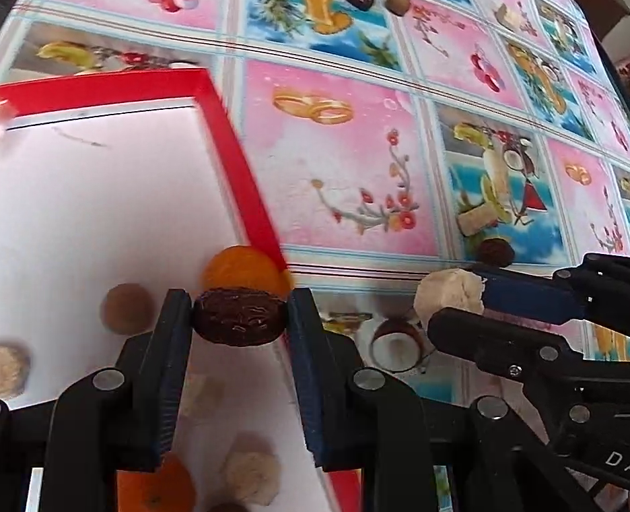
pixel 32,420 z-depth:
6.7 centimeters
line length pixel 495,181 to pixel 454,85:
9.1 centimeters
pixel 372,252 ↔ pixel 32,420 distance:
19.1 centimeters
camera range to pixel 352,461:
7.6 centimeters
pixel 454,85 z-depth:
31.7 centimeters
deeper object, pixel 491,412 vs pixel 372,252:
pixel 372,252
pixel 208,238 observed depth:
19.1 centimeters
